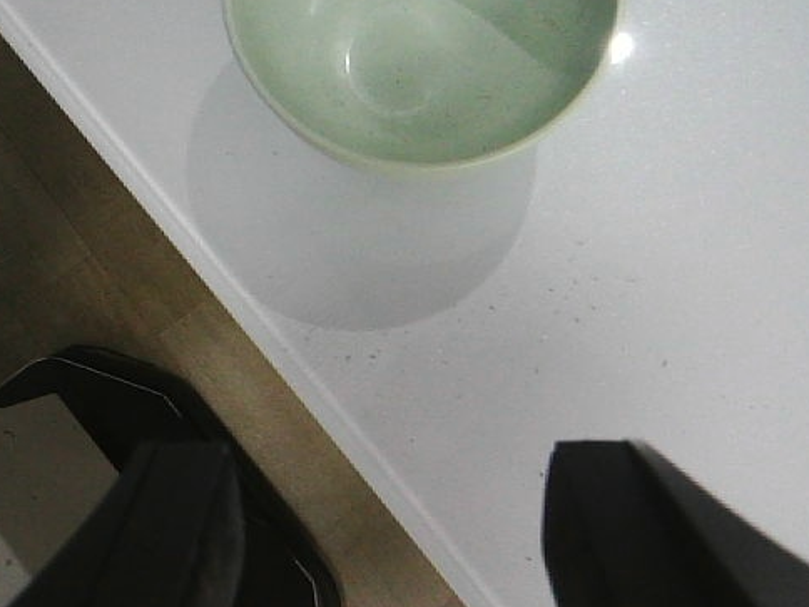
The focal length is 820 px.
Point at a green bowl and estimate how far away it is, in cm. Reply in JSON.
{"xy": [417, 34], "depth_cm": 33.2}
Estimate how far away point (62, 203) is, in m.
1.226
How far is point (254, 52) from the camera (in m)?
0.268
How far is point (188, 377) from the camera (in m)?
1.155
